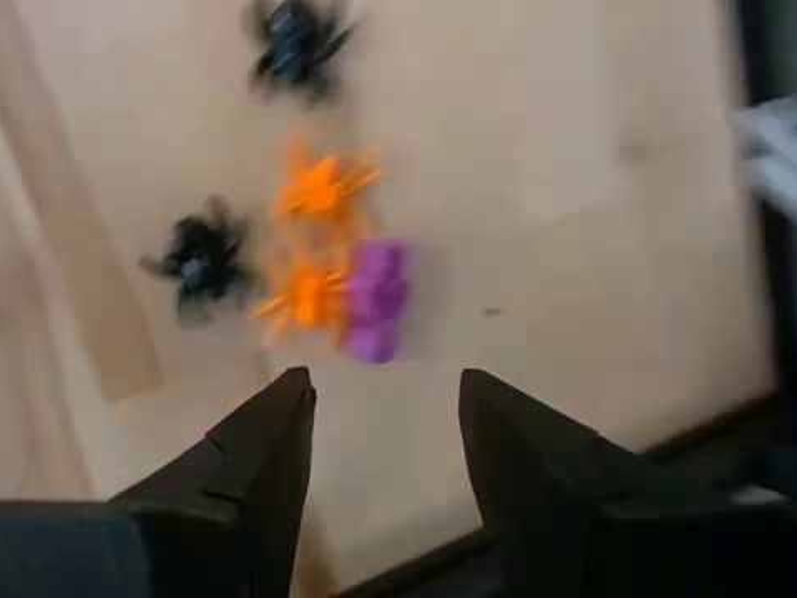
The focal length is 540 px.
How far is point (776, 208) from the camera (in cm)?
19.3
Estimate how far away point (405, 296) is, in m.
0.167
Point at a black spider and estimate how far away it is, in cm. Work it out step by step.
Pixel: (298, 34)
Edges: (256, 31), (331, 57)
Size in the image = √((331 - 256)² + (57 - 31)²) = 79 px
Physical size ≈ 2.2 cm
Distance = focal length · physical size / size in the image = 540 · 2.2 / 79 = 15.0 cm
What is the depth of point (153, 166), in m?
0.142
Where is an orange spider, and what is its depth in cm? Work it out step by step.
Pixel: (312, 301)
Edges: (300, 253), (300, 326)
Size in the image = 326 - 253 = 73 px
Physical size ≈ 2.1 cm
Distance = focal length · physical size / size in the image = 540 · 2.1 / 73 = 15.5 cm
